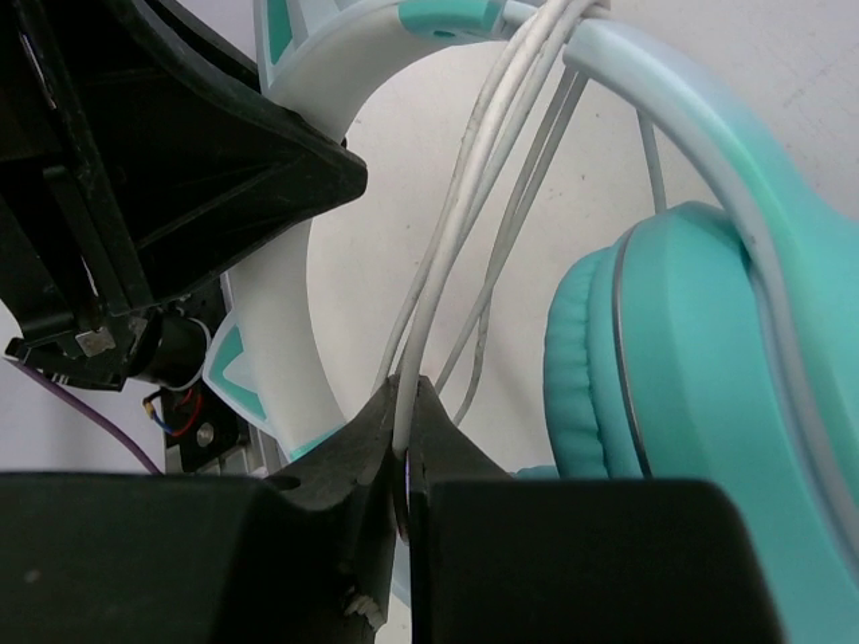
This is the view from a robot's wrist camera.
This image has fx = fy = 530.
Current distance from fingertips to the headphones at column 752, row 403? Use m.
0.090m.

